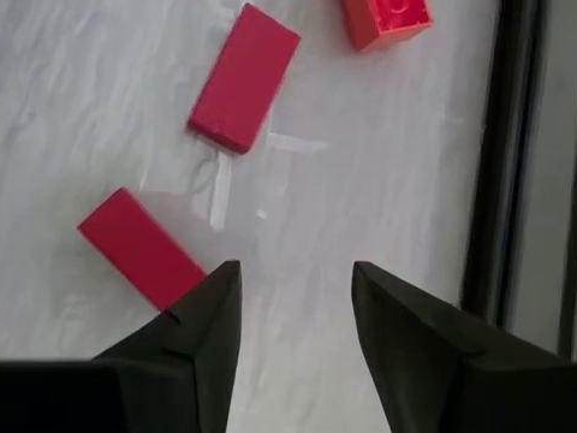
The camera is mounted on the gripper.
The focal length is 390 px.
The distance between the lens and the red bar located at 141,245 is sixteen centimetres.
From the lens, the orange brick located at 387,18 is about nineteen centimetres away.
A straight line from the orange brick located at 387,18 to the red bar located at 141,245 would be fifteen centimetres long.
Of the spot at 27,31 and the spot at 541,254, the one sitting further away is the spot at 541,254.
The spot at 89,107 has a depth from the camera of seventeen centimetres.
